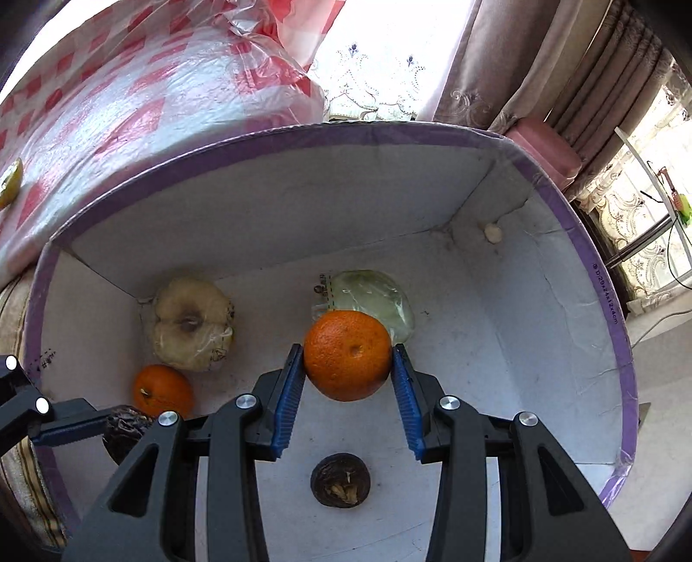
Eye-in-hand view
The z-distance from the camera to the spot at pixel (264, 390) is 8.7 cm.
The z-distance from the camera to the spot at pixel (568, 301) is 13.4 cm.
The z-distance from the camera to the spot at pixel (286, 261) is 20.6 cm.
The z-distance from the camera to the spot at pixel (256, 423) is 7.2 cm.
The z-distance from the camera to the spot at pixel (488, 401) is 18.1 cm.
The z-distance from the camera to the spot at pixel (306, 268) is 20.8 cm.
